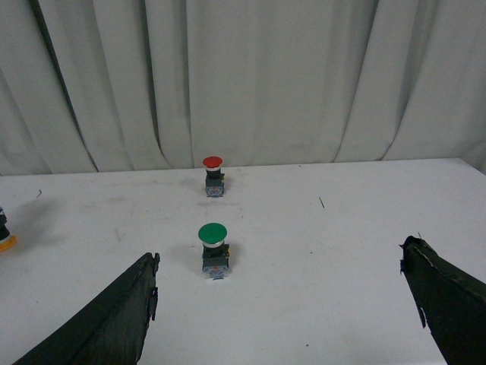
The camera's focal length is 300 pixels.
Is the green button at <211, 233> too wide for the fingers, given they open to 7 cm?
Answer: no
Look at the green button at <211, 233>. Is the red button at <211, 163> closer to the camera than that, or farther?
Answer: farther
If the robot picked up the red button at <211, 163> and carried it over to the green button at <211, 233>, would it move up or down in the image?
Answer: down
